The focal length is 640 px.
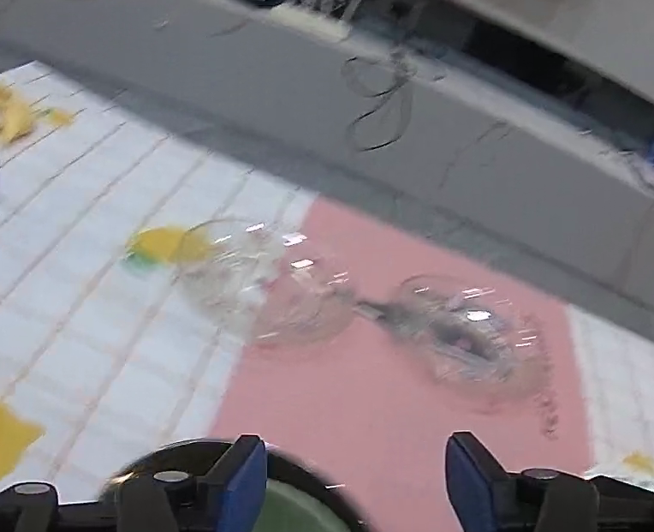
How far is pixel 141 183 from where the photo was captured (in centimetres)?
57.1

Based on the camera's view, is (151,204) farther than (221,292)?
Yes

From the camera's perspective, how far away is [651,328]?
1608 mm

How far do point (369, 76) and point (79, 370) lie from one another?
4.184 feet

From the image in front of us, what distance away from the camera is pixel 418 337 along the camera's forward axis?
526mm

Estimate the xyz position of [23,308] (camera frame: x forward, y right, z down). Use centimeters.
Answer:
(40.6, -21.0, 2.7)

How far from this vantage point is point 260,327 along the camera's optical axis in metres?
0.475

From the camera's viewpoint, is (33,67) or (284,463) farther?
(33,67)

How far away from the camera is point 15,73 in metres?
0.674

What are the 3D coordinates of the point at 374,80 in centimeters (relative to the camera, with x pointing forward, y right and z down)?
(151.9, 11.3, -45.5)

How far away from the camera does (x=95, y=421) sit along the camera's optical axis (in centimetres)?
35.8

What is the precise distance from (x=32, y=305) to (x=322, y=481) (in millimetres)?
260

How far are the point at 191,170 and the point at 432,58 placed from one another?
4.136 ft

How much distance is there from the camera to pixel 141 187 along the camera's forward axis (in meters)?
0.567

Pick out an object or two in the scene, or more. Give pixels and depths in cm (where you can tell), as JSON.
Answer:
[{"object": "banana peel", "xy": [8, 115], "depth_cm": 54.7}, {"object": "steel bowl", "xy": [169, 460]}]

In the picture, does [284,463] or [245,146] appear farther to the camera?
[245,146]

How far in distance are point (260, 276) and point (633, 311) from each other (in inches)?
57.32

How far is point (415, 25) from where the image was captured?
167.1cm
